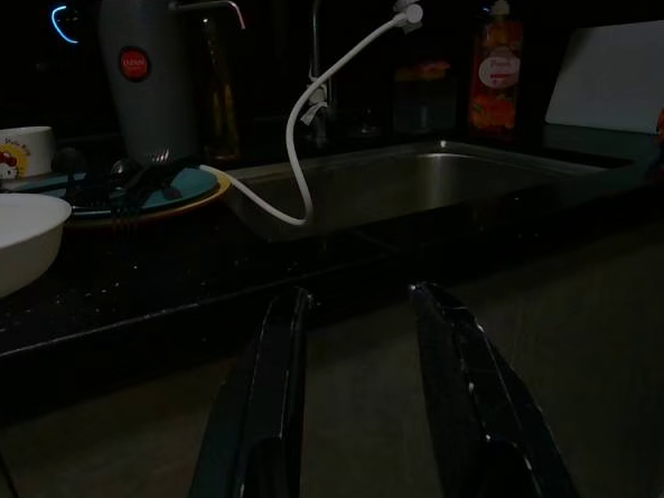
more distant: the red round label at (134,62) or the spot at (510,336): The red round label at (134,62)
the spot at (131,107) z-depth: 63 cm
the spot at (221,92) camera depth: 72 cm
